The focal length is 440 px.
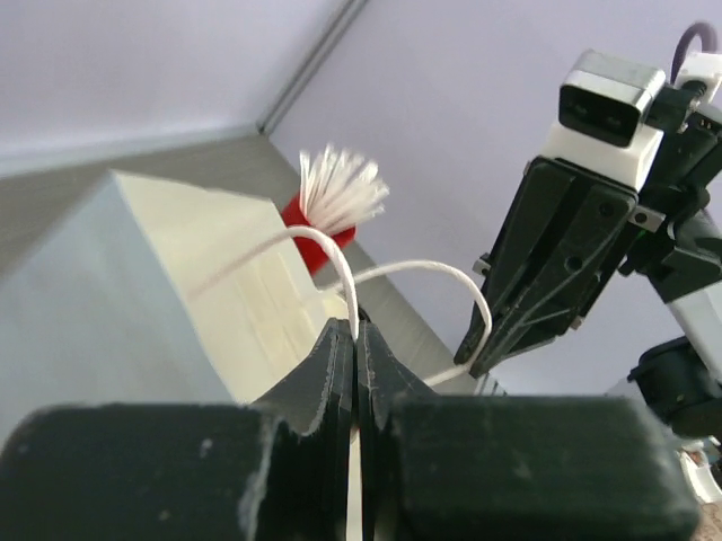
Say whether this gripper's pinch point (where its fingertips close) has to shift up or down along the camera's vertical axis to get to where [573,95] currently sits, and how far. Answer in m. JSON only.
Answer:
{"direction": "up", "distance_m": 0.109}

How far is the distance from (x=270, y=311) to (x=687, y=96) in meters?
0.262

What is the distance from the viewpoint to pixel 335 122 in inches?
36.07

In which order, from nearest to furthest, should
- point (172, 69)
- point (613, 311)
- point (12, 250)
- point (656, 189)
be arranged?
point (656, 189) → point (12, 250) → point (172, 69) → point (613, 311)

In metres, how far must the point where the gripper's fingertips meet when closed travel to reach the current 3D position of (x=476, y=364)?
0.119

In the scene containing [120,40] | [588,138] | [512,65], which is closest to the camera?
[588,138]

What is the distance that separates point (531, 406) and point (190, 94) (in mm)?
809

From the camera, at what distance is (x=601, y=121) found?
227mm

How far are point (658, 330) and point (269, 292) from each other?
2.627 ft

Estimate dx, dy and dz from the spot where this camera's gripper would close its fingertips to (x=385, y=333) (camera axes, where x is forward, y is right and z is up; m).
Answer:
(0.683, 0.047, -0.095)

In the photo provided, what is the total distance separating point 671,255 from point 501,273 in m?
0.159

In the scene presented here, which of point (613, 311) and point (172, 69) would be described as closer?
point (172, 69)

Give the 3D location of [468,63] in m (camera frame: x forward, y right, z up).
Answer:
(0.771, 0.187, 0.367)

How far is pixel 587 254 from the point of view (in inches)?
9.37

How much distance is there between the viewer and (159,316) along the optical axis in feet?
0.619

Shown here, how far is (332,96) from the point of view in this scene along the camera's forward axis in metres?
0.899

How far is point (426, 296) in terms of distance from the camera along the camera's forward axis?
942 millimetres

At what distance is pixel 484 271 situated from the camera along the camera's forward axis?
0.313 metres

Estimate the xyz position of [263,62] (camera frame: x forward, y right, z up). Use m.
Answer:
(0.799, -0.179, 0.382)

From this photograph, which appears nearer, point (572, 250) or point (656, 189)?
point (572, 250)

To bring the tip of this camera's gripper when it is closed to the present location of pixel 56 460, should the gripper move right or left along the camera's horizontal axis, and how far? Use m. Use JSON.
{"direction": "left", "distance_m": 0.018}

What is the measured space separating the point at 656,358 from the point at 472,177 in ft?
1.474

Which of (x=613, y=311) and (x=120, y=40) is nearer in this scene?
(x=120, y=40)

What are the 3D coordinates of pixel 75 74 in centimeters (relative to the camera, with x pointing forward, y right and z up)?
(52.8, -34.6, 23.9)

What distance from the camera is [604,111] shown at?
0.220 m

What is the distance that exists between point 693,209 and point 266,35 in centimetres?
68.1

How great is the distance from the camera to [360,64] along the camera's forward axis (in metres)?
0.852
